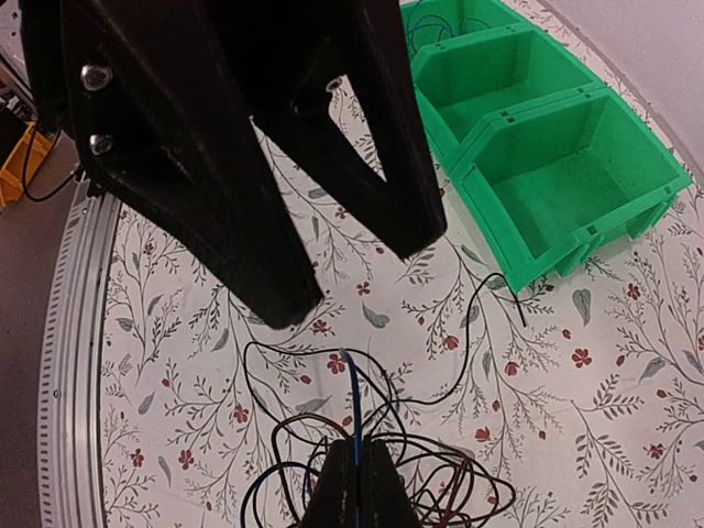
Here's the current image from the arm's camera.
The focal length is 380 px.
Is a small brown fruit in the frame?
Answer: no
